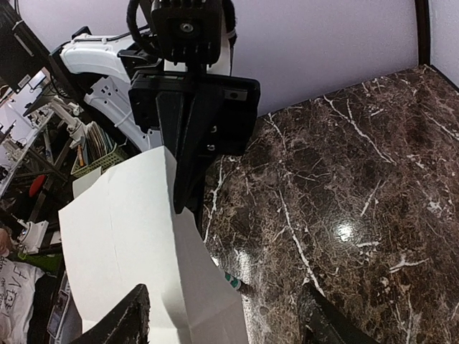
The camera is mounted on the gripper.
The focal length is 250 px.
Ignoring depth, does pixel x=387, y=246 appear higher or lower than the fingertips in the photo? Higher
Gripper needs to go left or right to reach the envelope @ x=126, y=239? Left
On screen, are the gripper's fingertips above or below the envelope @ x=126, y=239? Below
